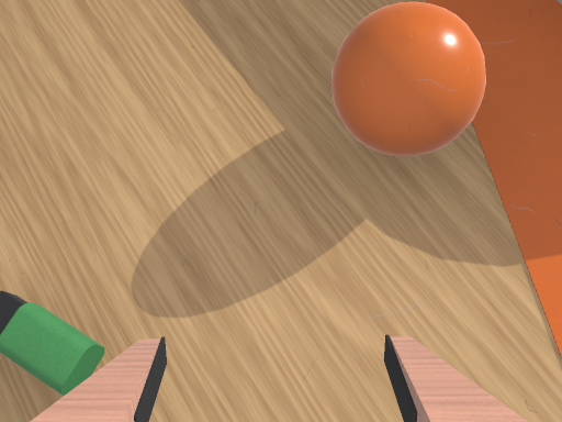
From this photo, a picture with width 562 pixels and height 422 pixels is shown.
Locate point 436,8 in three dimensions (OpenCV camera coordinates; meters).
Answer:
(0.038, -0.049, 0.134)

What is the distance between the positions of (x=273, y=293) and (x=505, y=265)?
2.47 inches

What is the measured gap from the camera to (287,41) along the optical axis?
181mm

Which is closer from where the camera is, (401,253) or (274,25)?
(401,253)

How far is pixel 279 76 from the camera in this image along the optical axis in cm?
17.7

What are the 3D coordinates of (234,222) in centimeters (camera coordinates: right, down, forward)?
(-1.4, 0.3, 16.2)

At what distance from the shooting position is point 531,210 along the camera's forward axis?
0.491 ft

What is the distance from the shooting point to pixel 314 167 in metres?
0.164

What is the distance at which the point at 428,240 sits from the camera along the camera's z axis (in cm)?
15.2

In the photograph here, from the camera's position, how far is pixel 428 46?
0.415 feet

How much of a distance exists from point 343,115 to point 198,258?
5.8 centimetres

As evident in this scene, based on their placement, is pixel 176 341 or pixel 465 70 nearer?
pixel 465 70

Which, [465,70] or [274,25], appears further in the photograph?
[274,25]

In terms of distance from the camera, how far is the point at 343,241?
15.5 centimetres

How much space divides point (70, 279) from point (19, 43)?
9.3cm

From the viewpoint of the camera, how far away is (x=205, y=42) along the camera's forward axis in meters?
0.186

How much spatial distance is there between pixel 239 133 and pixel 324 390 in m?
0.080

